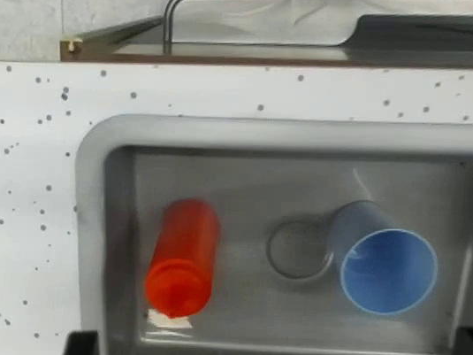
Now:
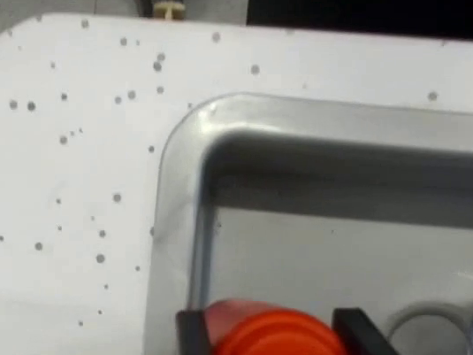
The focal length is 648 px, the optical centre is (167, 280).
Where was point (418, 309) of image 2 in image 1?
[290, 219]
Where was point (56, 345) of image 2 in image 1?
[21, 282]
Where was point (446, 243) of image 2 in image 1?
[309, 173]
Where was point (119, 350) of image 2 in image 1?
[63, 282]
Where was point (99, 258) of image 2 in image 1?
[42, 228]
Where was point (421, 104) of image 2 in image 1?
[252, 114]
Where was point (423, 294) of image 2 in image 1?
[293, 210]
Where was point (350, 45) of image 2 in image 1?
[200, 73]
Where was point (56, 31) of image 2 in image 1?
out of view
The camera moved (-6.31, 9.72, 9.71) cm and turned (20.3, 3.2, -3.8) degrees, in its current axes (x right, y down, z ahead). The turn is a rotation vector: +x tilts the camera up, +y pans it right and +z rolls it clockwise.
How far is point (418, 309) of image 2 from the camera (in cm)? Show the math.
Same point in image 1: (290, 219)
Lens distortion: small
With the camera's turn undone = (290, 219) rotated by (-20.3, -3.2, 3.8) degrees = (252, 460)
Disparity in x = 252 - 418 = -166 px
Pixels from centre = 252 - 167 = 85 px
Depth = (focal length * move right - pixels from centre * move ahead) / disparity = (648 * (-6.31) - 85 * 9.71) / (-166) = (-4088.88 - 825.35) / (-166) = -4914.23 / (-166) = 29.6 cm
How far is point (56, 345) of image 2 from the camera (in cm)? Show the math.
Same point in image 1: (21, 282)
Lens distortion: small
With the camera's turn undone = (21, 282) rotated by (-20.3, -3.2, 3.8) degrees = (-37, 512)
Disparity in y = 512 - 345 = 167 px
Pixels from centre = 512 - 280 = 232 px
Depth = (focal length * move down - pixels from centre * move ahead) / disparity = (648 * 9.72 - 232 * 9.71) / 167 = (6298.56 - 2252.72) / 167 = 4045.84 / 167 = 24.2 cm
